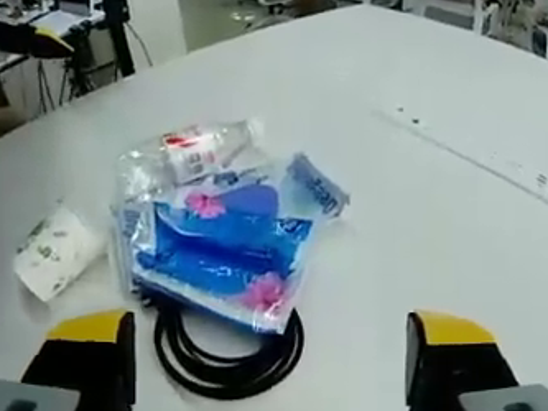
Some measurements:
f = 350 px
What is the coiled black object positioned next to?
The coiled black object is next to the blue packet with pink flowers.

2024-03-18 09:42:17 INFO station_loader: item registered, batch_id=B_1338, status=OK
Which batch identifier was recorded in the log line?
The recorded batch identifier is B_1338.

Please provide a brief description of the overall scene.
A group of items, including a clear plastic bottle, a blue plastic packet with pink flowers and a coiled black cable, lies on a white table. A white paper-like item with green markings rests to the left, and two black and yellow gripper fingers are visible at the lower edge. Some equipment and furniture can be seen in the background.

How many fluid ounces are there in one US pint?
16 fluid ounces

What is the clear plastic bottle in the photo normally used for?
Holding a drink

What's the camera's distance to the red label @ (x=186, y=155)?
about 13.6 in

